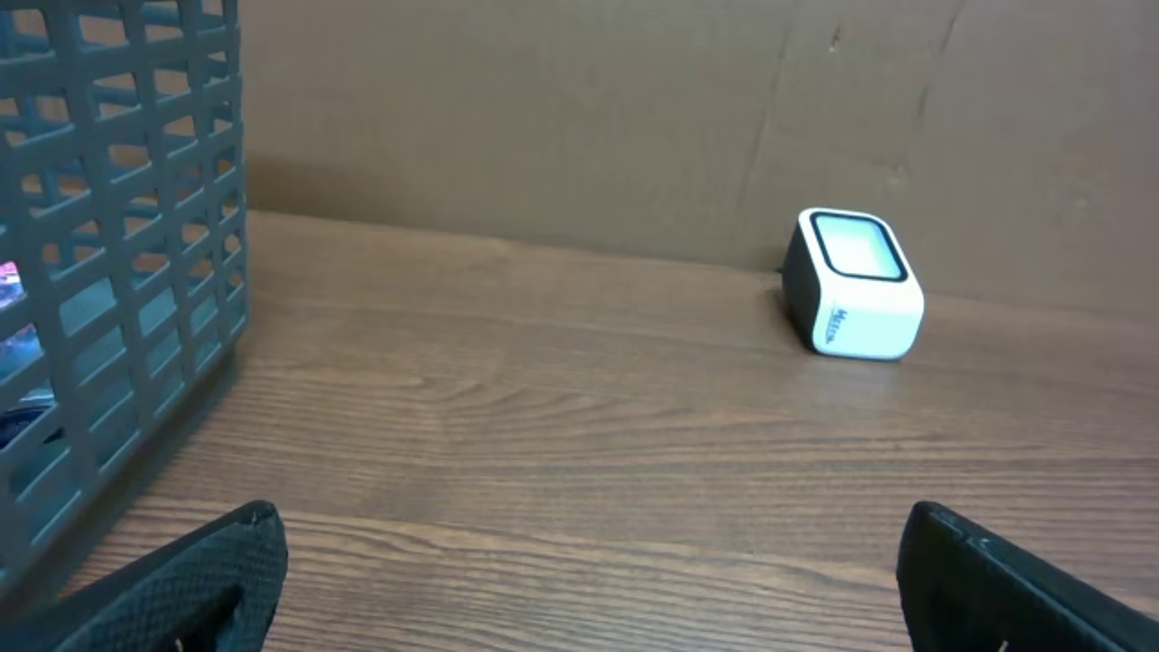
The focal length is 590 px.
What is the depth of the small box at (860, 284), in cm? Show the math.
Actual size ≈ 11.3 cm
Edge pixels: (784, 278), (921, 289)
Size in pixels = √((921 − 784)² + (289 − 278)²) = 137 px
Distance = focal length × actual size / size in pixels = 590 × 11.3 / 137 = 48.7 cm
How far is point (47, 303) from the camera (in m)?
0.191
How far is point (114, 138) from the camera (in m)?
0.204
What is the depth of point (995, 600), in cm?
7.2
